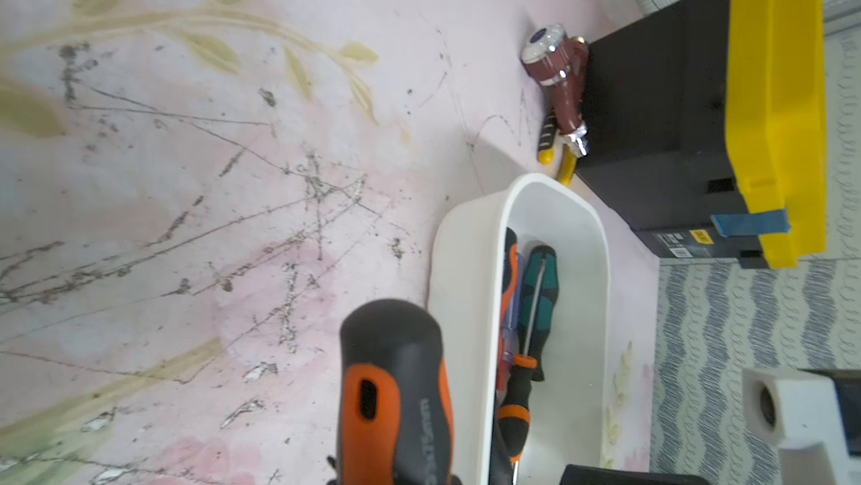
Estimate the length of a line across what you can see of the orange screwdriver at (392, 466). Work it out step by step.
Physical size ≈ 2.2 cm
Opposite edges: (337, 465), (450, 468)
Size in pixels = sqrt((450 - 337)^2 + (468 - 465)^2) = 113 px
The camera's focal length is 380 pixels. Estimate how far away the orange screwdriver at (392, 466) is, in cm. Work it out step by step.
Depth = focal length * physical size / size in pixels = 380 * 2.2 / 113 = 7.4 cm
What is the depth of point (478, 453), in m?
0.208
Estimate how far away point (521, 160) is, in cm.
35.6
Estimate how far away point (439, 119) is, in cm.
28.2
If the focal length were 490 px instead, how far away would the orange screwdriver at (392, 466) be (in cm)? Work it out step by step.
Depth = focal length * physical size / size in pixels = 490 * 2.2 / 113 = 9.5 cm
